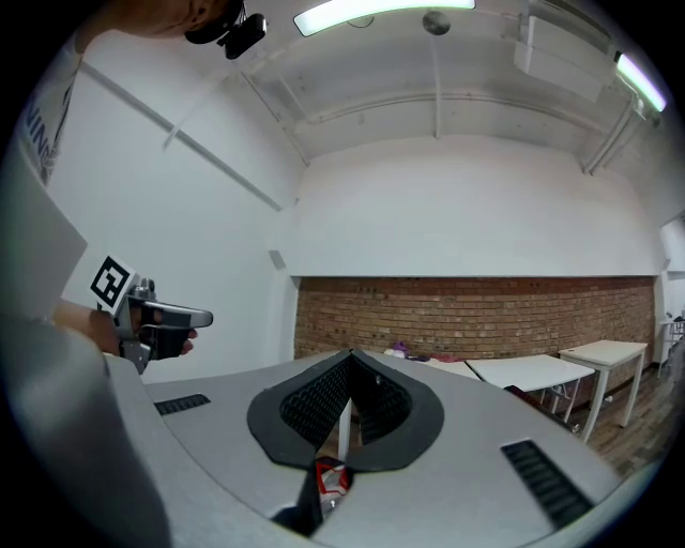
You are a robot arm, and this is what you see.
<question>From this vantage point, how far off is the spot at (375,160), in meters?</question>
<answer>1.582</answer>
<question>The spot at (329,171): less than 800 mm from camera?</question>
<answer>no</answer>
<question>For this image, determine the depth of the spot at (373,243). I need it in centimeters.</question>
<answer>139.1</answer>
